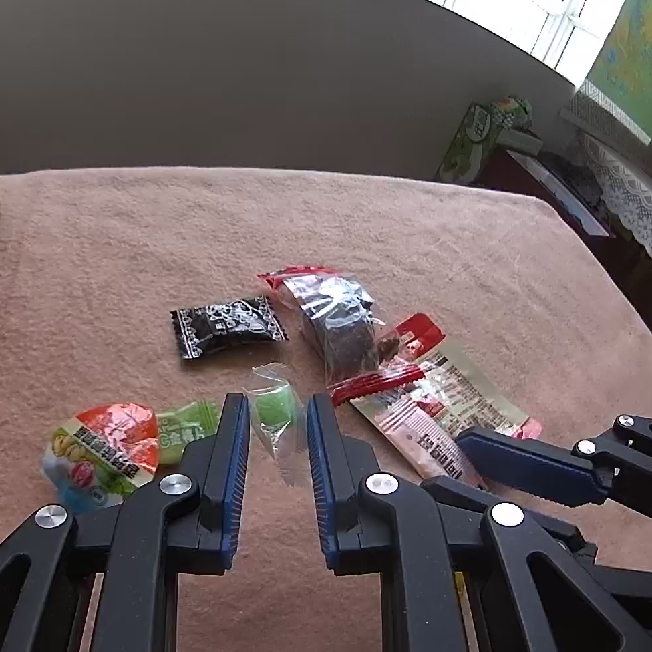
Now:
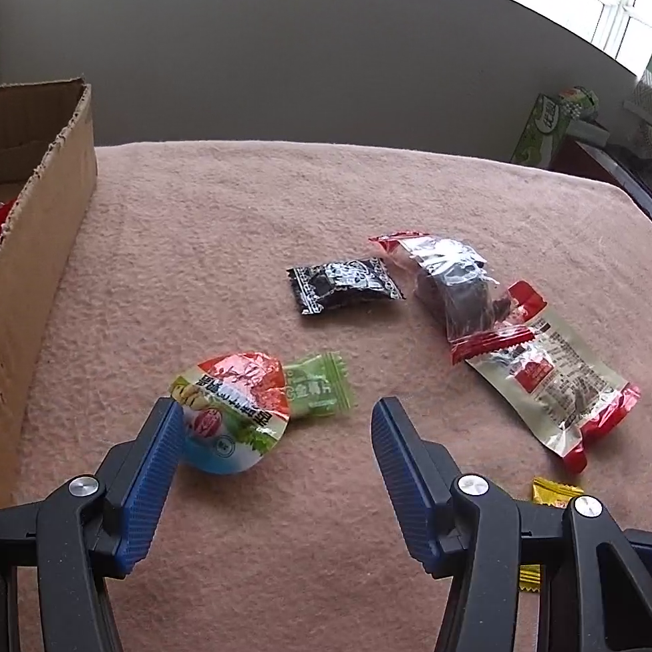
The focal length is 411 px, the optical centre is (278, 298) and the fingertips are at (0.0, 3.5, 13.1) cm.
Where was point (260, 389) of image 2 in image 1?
[131, 441]
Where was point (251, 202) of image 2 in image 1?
[143, 237]
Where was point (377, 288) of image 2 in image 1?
[258, 330]
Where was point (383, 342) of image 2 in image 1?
[263, 385]
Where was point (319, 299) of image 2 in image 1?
[199, 343]
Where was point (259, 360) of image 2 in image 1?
[132, 411]
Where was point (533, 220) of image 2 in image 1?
[443, 242]
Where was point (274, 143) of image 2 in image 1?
[176, 169]
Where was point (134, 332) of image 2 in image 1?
[25, 378]
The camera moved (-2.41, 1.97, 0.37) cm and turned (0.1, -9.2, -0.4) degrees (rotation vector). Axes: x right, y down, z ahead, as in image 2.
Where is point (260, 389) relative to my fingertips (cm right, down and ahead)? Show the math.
Same point in image 1: (131, 441)
Lens distortion: too large to triangulate
Depth by eye ≈ 13.3 cm
Right of the camera = (x - centre x) · depth / focal length = (260 - 278) · 13.3 / 411 = -0.6 cm
Down from the camera = (y - centre y) · depth / focal length = (389 - 298) · 13.3 / 411 = 2.9 cm
From the fingertips = (right, down, depth) - fingertips = (-0.6, 2.9, 13.3) - (0.0, 3.5, 13.1) = (-0.6, -0.6, 0.2) cm
Is that point where the fingertips would close? yes
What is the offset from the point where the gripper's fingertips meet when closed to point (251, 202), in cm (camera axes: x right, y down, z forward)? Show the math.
Same point in image 1: (143, 237)
Lens distortion: too large to triangulate
Depth by eye ≈ 22.8 cm
Right of the camera = (x - centre x) · depth / focal length = (251 - 278) · 22.8 / 411 = -1.5 cm
Down from the camera = (y - centre y) · depth / focal length = (202 - 298) · 22.8 / 411 = -5.3 cm
From the fingertips = (right, down, depth) - fingertips = (-1.5, -5.3, 22.8) - (0.0, 3.5, 13.1) = (-1.5, -8.8, 9.7) cm
Is that point where the fingertips would close? no
